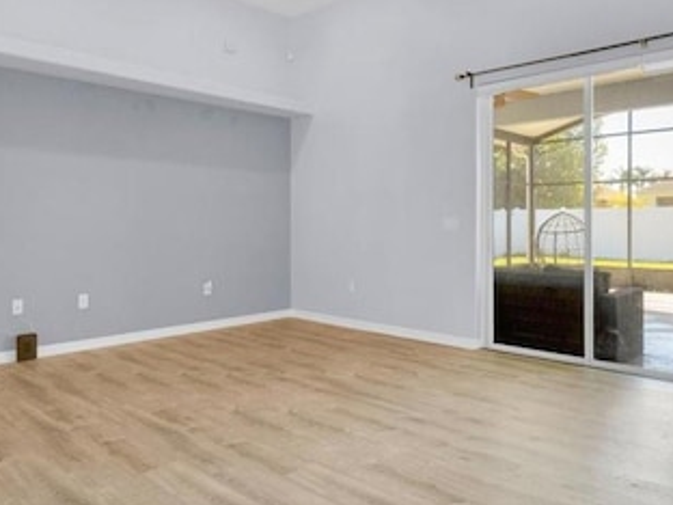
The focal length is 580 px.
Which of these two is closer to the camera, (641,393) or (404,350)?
(641,393)

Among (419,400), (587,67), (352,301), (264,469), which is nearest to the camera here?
(264,469)

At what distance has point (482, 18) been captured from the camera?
204 inches

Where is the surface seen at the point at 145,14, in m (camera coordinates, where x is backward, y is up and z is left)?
(-5.36, 2.26, 1.81)

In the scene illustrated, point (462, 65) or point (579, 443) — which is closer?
point (579, 443)

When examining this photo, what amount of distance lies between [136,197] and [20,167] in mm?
1090

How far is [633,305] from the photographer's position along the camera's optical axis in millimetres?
4573

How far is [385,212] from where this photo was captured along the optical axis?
605 cm

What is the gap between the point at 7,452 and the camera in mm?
3020

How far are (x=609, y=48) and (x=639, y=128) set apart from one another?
0.66 m

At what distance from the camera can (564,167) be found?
4.89 meters

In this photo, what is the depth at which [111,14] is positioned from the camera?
5.11 meters

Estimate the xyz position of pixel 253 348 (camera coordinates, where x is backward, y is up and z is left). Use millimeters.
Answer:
(-5417, -886, 781)

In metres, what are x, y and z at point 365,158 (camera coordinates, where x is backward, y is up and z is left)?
(-6.20, 1.02, -0.31)

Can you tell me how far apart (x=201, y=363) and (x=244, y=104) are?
289 centimetres

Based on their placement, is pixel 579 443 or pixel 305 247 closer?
pixel 579 443

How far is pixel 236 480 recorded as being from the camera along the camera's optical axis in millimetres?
2705

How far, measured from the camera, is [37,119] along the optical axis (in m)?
5.00

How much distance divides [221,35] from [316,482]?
16.0ft

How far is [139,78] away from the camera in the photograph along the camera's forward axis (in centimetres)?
514

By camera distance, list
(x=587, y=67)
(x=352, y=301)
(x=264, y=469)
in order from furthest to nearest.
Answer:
(x=352, y=301)
(x=587, y=67)
(x=264, y=469)

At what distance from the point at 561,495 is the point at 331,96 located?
16.3 feet

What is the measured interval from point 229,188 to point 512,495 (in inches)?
187
